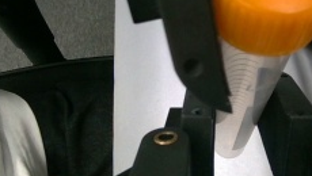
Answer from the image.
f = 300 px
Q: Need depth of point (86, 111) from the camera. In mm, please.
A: 368 millimeters
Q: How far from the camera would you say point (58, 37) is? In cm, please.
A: 112 centimeters
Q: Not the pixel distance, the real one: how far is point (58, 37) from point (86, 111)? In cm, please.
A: 82 centimeters
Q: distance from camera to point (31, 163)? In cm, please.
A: 33 centimeters
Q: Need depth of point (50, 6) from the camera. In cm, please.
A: 118 centimeters
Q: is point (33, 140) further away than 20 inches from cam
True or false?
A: False
